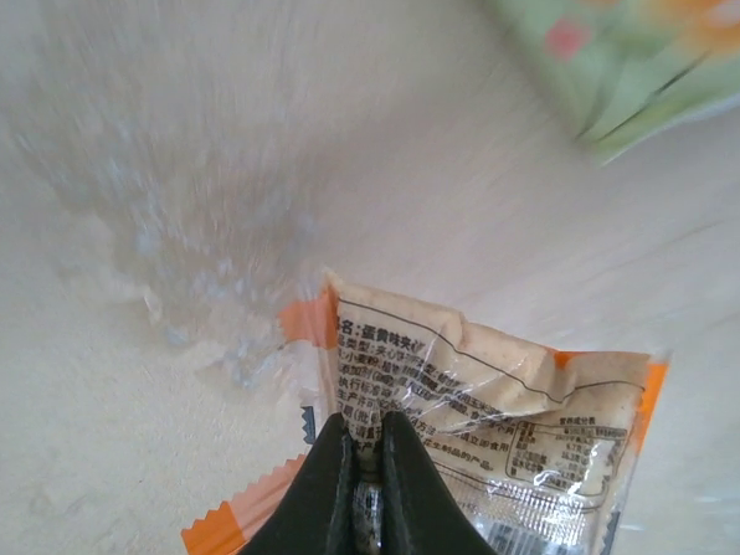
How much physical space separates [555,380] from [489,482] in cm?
2.5

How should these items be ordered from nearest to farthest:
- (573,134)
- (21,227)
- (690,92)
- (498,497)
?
(498,497), (690,92), (21,227), (573,134)

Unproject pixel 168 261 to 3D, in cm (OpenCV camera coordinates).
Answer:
(-8.1, -0.6, 19.1)

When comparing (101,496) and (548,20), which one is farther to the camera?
(101,496)

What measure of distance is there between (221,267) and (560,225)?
0.146m

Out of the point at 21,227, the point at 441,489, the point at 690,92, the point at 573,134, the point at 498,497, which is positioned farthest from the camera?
the point at 573,134

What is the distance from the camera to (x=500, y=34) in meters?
0.205

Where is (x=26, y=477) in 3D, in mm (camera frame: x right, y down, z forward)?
(-135, 79, 188)

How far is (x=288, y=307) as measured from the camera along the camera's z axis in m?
0.197

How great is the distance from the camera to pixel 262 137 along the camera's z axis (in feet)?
0.637

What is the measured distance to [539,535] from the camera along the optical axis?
0.327 feet

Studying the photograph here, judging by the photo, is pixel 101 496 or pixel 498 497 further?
pixel 101 496

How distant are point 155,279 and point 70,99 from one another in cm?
7.7

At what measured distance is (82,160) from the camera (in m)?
0.185

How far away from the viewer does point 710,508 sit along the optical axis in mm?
229

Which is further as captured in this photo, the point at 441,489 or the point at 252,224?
the point at 252,224

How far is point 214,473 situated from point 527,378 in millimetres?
150

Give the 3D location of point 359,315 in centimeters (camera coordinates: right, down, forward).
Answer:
(-0.2, 0.7, 8.8)

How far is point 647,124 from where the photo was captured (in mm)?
180

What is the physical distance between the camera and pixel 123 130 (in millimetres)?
187

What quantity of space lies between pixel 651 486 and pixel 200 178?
24.2 centimetres

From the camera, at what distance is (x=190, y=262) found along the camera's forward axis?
0.632 ft
